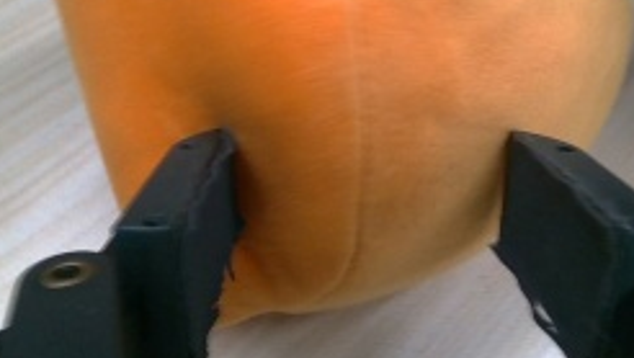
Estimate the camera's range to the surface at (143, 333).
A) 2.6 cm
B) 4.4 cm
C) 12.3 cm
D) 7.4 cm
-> D)
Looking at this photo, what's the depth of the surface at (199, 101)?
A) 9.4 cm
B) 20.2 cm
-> A)
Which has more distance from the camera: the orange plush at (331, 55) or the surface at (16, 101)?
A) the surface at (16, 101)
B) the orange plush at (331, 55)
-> A)
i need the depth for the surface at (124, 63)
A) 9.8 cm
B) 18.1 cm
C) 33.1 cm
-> A)
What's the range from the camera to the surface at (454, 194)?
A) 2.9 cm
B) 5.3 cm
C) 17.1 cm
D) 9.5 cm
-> D)
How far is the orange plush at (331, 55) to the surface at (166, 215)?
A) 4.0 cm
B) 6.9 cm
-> A)
